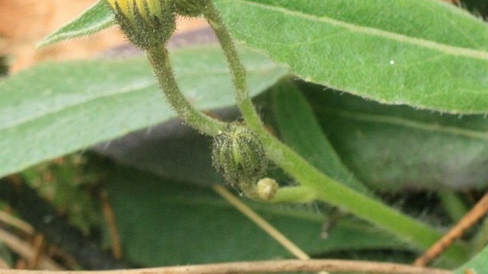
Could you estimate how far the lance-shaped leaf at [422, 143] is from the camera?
19.9 centimeters
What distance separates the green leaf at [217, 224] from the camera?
21.2 centimeters
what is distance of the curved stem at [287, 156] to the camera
17.3 centimeters
